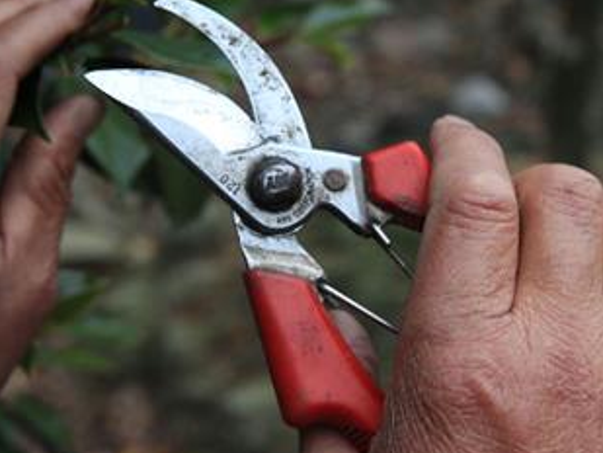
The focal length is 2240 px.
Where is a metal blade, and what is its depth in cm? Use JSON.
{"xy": [188, 122], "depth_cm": 64.6}
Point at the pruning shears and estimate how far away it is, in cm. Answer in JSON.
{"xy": [281, 209], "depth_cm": 66.0}
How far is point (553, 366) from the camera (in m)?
0.597
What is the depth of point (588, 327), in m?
0.605
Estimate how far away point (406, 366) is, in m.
0.602
